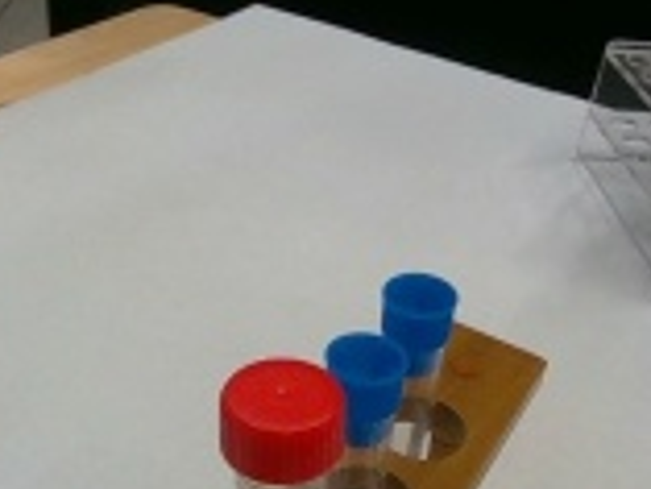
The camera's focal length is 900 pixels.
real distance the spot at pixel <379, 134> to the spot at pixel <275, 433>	43 centimeters.
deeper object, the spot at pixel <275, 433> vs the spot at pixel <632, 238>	The spot at pixel <632, 238>.
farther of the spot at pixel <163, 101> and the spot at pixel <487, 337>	The spot at pixel <163, 101>.
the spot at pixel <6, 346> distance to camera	35 centimeters.
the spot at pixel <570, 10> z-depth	120 centimeters.
